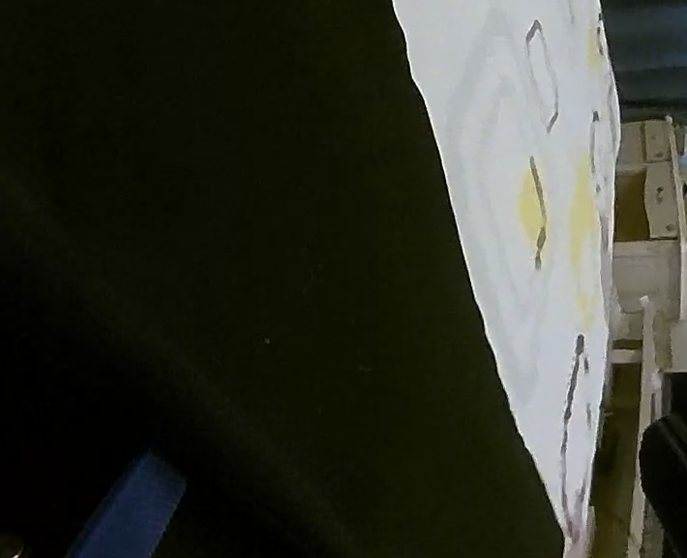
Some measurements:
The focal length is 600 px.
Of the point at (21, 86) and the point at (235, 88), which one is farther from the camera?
Seen from the camera, of the point at (235, 88) and the point at (21, 86) the further one is the point at (235, 88).

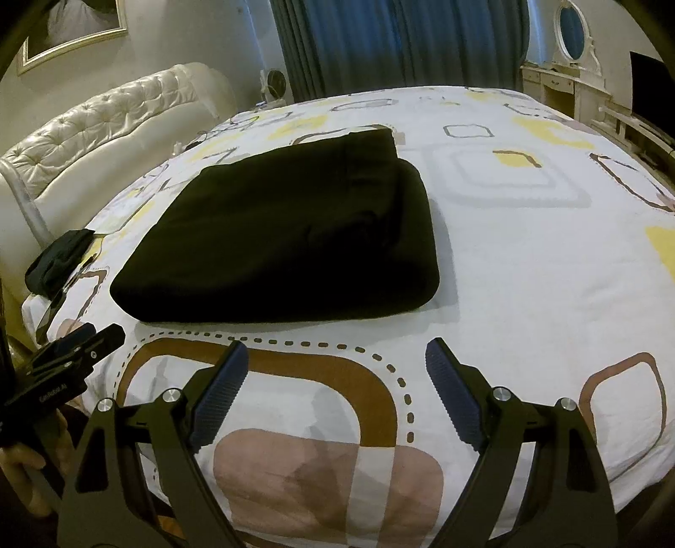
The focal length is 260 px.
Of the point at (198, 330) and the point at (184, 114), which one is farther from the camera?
Seen from the camera, of the point at (184, 114) and the point at (198, 330) the further one is the point at (184, 114).

